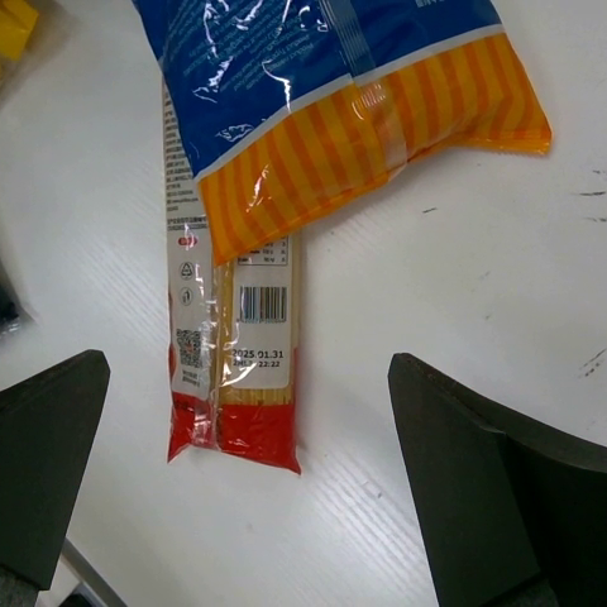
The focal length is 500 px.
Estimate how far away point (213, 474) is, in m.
0.326
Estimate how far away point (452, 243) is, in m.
0.272
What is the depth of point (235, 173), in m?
0.251
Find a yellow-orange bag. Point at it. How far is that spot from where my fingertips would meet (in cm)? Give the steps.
Where the fingertips would meet: pixel (245, 363), depth ≈ 14.9 cm
Yellow-orange bag: pixel (306, 101), depth ≈ 22.9 cm
Forward = object depth − fingertip depth = 22.9 − 14.9 = 8.0 cm
Right of the fingertips ≈ 2.5 cm
Down from the fingertips ≈ -11.1 cm
Straight-line distance = √(forward² + right² + down²) = √(8.0² + 2.5² + (-11.1)²) = 13.9 cm
